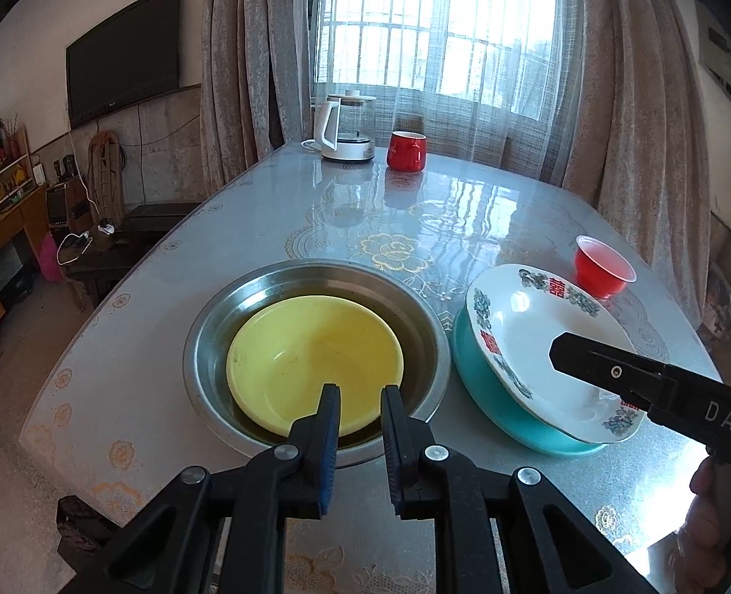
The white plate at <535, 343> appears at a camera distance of 244 mm.
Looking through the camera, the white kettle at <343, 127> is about 642 mm away.
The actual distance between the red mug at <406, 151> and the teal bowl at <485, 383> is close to 561 mm.
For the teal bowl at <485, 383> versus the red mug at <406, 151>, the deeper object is the red mug.
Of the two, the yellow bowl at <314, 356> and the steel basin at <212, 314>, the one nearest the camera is the steel basin.
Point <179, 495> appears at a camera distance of 52 mm.
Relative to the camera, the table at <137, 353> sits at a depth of 223 mm.
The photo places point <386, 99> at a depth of 976 mm.
